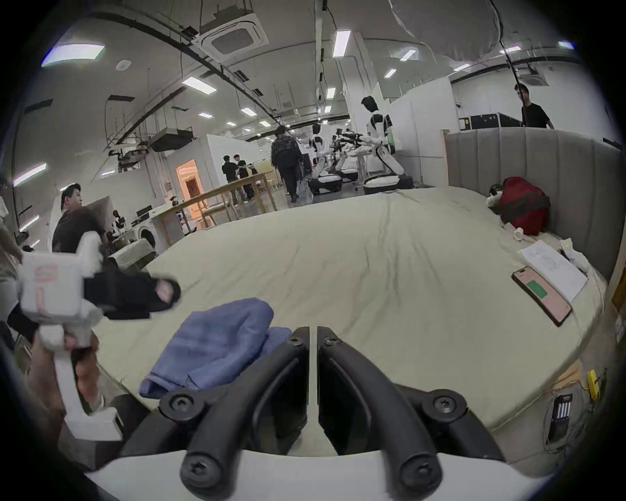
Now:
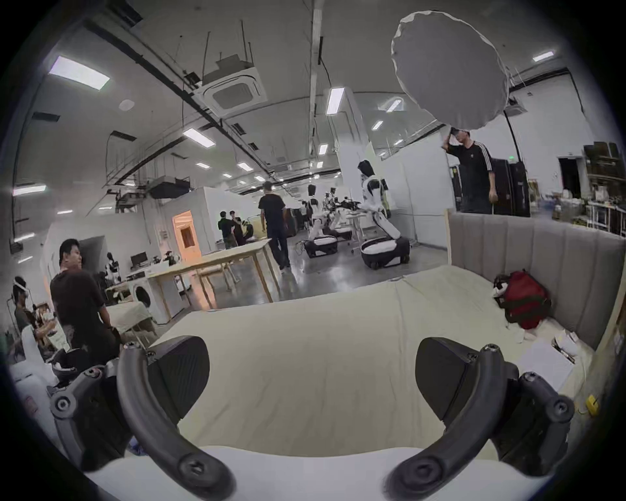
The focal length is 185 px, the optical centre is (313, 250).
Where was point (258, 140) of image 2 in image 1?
[262, 85]
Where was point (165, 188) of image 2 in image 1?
[168, 139]
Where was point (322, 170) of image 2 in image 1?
[330, 115]
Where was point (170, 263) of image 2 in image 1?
[174, 204]
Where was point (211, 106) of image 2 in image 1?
[210, 53]
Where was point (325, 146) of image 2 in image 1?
[332, 89]
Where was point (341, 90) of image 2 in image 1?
[348, 33]
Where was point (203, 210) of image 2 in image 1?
[207, 158]
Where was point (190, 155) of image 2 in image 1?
[192, 105]
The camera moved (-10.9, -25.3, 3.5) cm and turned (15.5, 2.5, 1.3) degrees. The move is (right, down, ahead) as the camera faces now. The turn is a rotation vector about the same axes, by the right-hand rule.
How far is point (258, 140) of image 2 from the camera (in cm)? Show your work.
Match in image 1: (262, 85)
Lens distortion: too large to triangulate
Depth by eye ≈ 708.2 cm
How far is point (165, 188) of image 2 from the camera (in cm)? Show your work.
Match in image 1: (168, 139)
Lens distortion: too large to triangulate
Depth by eye ≈ 489.4 cm
